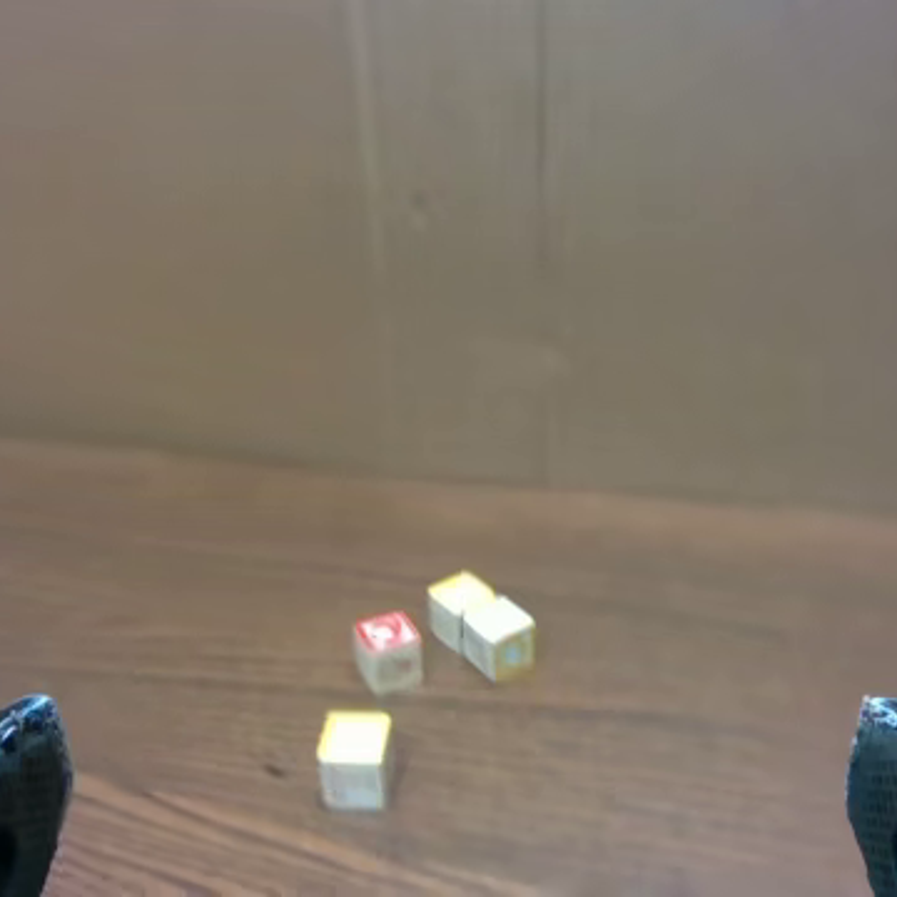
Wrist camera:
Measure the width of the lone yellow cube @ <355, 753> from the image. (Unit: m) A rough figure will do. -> 0.03 m
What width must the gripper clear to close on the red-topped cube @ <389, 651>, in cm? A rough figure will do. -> 4 cm
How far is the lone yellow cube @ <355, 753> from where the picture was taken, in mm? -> 368 mm
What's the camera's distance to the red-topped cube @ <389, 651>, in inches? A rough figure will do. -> 17 in
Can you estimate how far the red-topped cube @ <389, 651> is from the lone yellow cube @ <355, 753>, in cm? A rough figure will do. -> 8 cm
